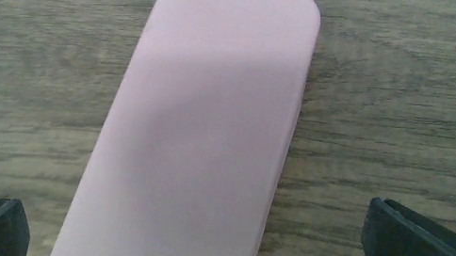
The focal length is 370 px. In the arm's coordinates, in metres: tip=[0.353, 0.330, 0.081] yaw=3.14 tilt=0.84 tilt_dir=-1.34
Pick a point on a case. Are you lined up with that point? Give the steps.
Case: pixel (201, 147)
Going straight down, the gripper lands at: (218, 225)
Gap right in the image ~ -0.005 m
Gap up in the image ~ 0.027 m
Image right, in the arm's axes = (cos(yaw), sin(yaw)) = (cos(3.14), sin(3.14)) = (-1.000, 0.002)
Image up, in the arm's axes = (-sin(yaw), cos(yaw)) = (-0.002, -1.000)
Move = gap right * image right + gap up * image up = -0.005 * (-1.000, 0.002) + 0.027 * (-0.002, -1.000) = (0.005, -0.027) m
Goal = tip + move = (0.353, 0.330) + (0.005, -0.027) = (0.358, 0.303) m
Distance to move = sqrt(0.005**2 + (-0.027)**2) = 0.027 m
Lined up (within 0.02 m)? 0.027 >= 0.02, so no
